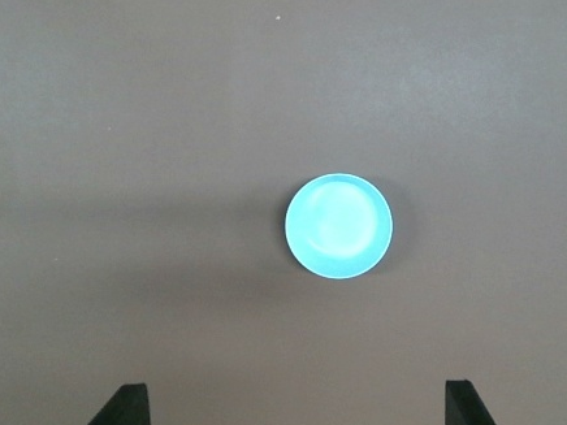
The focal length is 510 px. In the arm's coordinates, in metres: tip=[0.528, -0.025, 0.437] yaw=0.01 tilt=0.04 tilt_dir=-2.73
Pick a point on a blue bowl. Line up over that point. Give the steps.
Blue bowl: pixel (338, 228)
Spot straight below the gripper: (330, 209)
Offset right in the image ≈ 0.010 m
Offset up in the image ≈ -0.022 m
Image right, in the arm's axes = (cos(yaw), sin(yaw)) = (cos(0.01), sin(0.01)) = (1.000, 0.010)
Image up, in the arm's axes = (-sin(yaw), cos(yaw)) = (-0.010, 1.000)
Move = offset right * image right + offset up * image up = 0.010 * (1.000, 0.010) + (-0.022) * (-0.010, 1.000) = (0.010, -0.022) m
Goal = tip + move = (0.528, -0.025) + (0.010, -0.022) = (0.538, -0.047) m
Distance to move = sqrt(0.010^2 + (-0.022)^2) = 0.024 m
Lined up before moving (within 0.02 m)? 0.024 >= 0.02, so no
